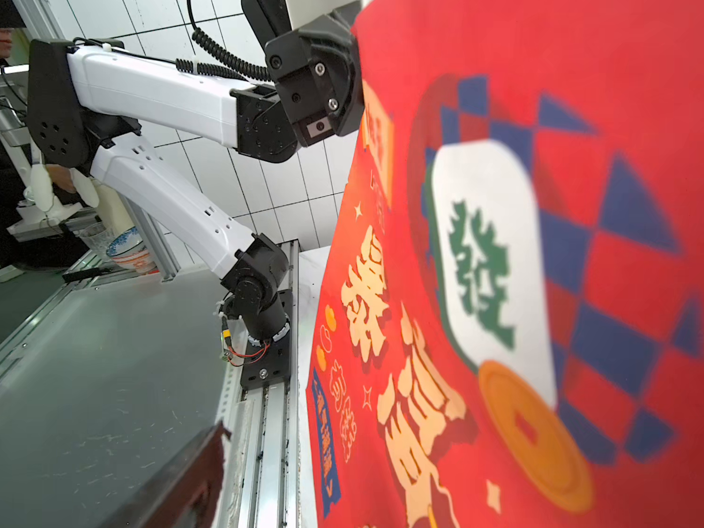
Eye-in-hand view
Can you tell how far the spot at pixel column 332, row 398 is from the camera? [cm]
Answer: 17.8 cm
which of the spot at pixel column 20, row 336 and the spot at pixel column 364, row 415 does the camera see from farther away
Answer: the spot at pixel column 20, row 336
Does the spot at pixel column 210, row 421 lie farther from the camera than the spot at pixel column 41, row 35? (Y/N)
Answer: N
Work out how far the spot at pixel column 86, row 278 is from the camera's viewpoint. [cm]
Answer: 79.8 cm
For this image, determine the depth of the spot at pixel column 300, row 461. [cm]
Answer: 34.7 cm
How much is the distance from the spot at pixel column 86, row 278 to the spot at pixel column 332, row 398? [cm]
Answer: 89.5 cm
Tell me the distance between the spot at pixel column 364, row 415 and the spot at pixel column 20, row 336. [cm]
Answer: 83.1 cm
